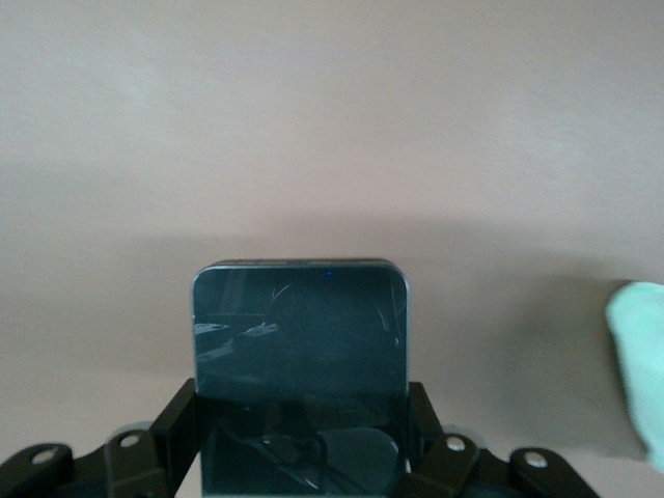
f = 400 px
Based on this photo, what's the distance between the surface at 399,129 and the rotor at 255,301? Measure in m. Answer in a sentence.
I don't see the rotor anywhere in the frame.
Tell me the distance between the camera and the surface at 139,342. Measure in m. Tell me briefly.
About 0.245 m.
the black phone at 301,342 or the surface at 501,24 nearer to camera
Answer in a sentence.
The black phone at 301,342 is closer.
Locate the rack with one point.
No rack in view, so I can't say.
Where along the depth axis is the surface at 613,186, counting from the camera? Measure in m. Answer in a sentence.
The surface at 613,186 sits about 0.239 m away.
